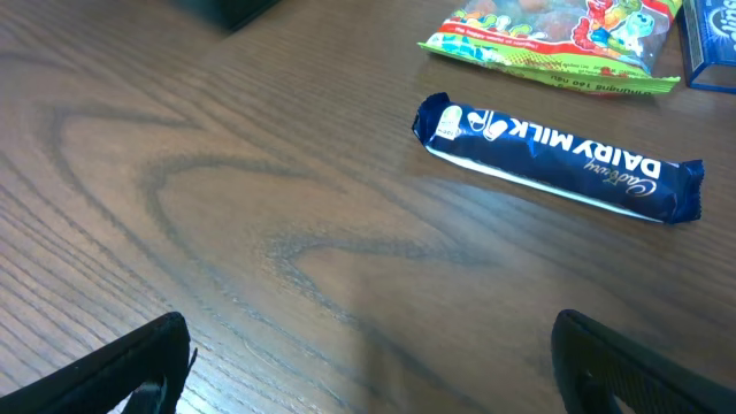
[request] To avoid crossing, the arm entering from the image's right edge should take which object, the blue wrapper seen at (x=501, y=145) or the blue Oreo pack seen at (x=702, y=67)?
A: the blue wrapper
B: the blue Oreo pack
[reply] B
[request] Imagine looking back at the camera from the far side of the scene. Would the blue Oreo pack be on your left or right compared to the blue wrapper?
A: left
B: right
[reply] A
